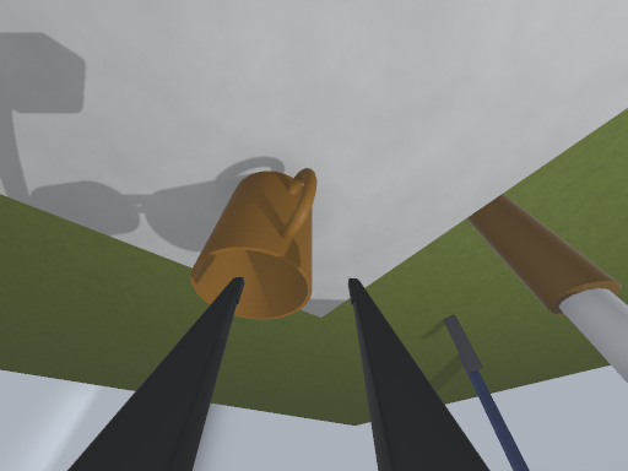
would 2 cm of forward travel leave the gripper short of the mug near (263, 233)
Yes
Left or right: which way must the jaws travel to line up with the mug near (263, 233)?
Should be left.
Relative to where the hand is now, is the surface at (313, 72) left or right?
Right, that's it.
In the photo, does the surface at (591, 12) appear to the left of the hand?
No
